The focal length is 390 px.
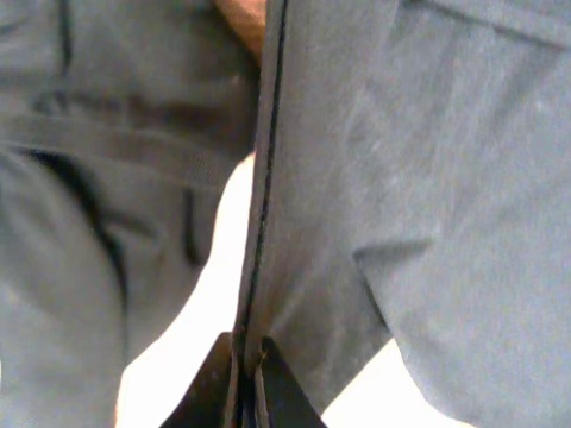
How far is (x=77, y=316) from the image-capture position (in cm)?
19.9

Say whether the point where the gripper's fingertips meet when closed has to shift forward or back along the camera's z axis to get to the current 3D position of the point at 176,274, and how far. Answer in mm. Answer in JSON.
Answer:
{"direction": "forward", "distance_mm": 102}

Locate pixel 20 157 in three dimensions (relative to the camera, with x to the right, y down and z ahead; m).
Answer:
(-0.118, -0.025, 0.160)

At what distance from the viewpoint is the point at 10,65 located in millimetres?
139

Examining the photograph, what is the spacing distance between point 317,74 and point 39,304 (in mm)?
184

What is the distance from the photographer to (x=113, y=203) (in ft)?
0.60

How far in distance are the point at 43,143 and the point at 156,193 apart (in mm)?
53

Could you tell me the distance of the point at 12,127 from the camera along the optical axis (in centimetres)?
14.9

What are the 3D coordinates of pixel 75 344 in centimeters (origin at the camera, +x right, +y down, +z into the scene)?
(-11.8, 7.4, 20.6)

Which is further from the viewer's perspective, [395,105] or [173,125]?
[395,105]

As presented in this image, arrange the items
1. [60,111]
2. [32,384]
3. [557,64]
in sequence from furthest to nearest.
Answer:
1. [32,384]
2. [557,64]
3. [60,111]

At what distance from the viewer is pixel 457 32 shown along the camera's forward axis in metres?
0.17

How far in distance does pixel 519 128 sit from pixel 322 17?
0.349 feet

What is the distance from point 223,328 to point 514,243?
167mm

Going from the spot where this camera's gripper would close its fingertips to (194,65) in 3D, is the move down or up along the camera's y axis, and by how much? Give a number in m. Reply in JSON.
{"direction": "up", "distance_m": 0.095}

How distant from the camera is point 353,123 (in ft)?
0.61

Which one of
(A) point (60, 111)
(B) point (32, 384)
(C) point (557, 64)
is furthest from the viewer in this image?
(B) point (32, 384)

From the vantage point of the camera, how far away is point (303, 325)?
0.747 ft

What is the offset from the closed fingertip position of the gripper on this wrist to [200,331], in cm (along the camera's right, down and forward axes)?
(-4.1, 3.6, 13.4)

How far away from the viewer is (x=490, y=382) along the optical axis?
0.820 feet

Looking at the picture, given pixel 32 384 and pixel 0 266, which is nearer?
pixel 0 266

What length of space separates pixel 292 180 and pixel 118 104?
0.283 ft

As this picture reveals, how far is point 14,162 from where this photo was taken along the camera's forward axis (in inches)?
6.38

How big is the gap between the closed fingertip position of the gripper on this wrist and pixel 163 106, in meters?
0.11

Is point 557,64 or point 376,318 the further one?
point 376,318

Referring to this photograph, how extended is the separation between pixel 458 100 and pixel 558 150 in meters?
0.06

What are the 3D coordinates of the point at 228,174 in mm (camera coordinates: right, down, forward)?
(-26, -18, 172)
